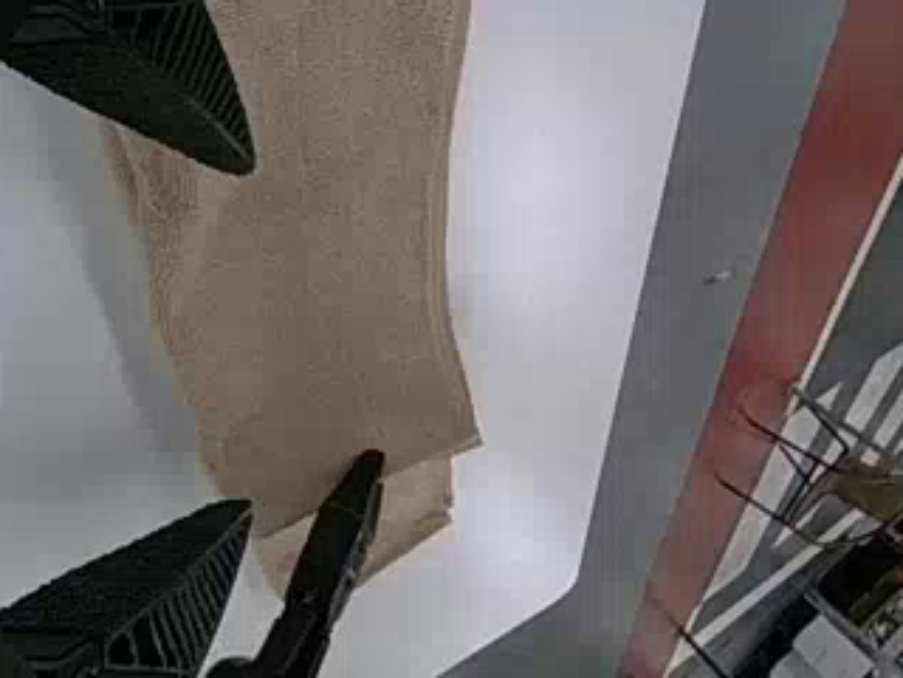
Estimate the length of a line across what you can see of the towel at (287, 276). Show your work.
Physical span ≈ 16.0 cm
Endpoints: (154, 280), (444, 273)
Span in the image = sqrt((444 - 154)^2 + (280 - 273)^2) = 290 px
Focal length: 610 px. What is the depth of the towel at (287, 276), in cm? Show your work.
Depth = focal length * physical span / span in the image = 610 * 16.0 / 290 = 33.7 cm
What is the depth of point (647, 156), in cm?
47.0
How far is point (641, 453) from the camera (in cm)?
275.4
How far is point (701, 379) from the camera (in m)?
2.682
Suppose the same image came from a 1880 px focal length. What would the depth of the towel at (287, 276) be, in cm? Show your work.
Depth = focal length * physical span / span in the image = 1880 * 16.0 / 290 = 103.7 cm
